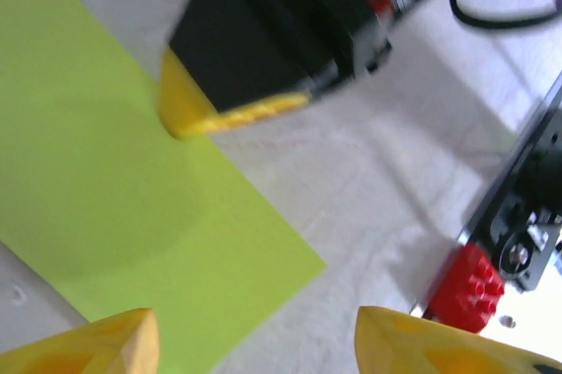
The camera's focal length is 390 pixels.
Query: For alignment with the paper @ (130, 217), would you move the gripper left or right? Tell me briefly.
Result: From what I can see, left.
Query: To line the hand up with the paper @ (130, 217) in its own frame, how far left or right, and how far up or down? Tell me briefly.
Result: Go 0.060m to the left and 0.025m down.
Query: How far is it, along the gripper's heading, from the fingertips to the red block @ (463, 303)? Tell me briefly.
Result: I'd say 0.126m.
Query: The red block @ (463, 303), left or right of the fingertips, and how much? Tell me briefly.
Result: Approximately 0.140m to the right.
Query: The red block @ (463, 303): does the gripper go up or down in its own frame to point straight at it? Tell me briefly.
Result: You'd move down.
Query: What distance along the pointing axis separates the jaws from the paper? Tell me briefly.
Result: Close to 0.093m.
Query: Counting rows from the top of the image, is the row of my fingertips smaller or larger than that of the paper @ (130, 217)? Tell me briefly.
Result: The row number is larger for the fingertips.
